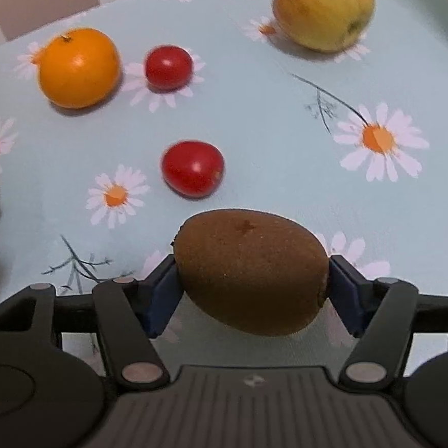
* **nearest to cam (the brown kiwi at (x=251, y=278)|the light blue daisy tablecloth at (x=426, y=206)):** the brown kiwi
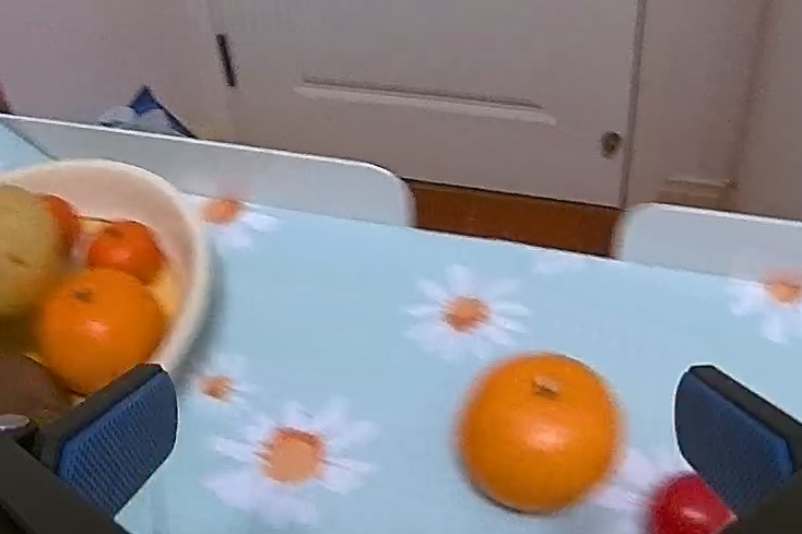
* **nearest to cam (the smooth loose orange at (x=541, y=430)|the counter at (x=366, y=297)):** the smooth loose orange
